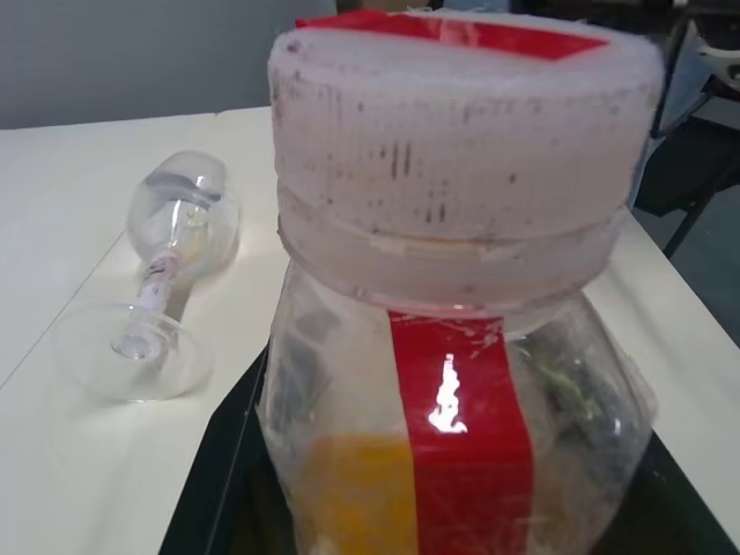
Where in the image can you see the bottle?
(457, 348)

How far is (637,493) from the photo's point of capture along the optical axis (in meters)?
0.064

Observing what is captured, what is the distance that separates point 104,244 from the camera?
37.4 centimetres

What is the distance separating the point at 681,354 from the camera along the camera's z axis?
0.828 ft

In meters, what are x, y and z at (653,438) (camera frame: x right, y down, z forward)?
(0.041, 0.023, 0.066)

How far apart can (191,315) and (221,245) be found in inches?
2.25

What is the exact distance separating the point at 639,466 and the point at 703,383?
0.742ft

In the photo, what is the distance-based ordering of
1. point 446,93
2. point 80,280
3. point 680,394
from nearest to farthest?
point 446,93 < point 680,394 < point 80,280

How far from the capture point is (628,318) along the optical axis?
27.3 centimetres

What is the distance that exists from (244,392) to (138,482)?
0.609ft

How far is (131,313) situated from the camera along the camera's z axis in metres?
0.225

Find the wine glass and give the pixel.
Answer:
[168,272]

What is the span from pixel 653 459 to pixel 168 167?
33.4 centimetres

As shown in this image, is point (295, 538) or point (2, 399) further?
point (2, 399)

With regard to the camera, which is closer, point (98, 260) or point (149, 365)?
point (149, 365)

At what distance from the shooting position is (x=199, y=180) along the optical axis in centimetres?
32.1

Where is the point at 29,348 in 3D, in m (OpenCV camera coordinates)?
(-0.218, 0.045, 0.288)

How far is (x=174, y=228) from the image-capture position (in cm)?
29.7

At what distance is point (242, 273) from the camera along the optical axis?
1.083 feet
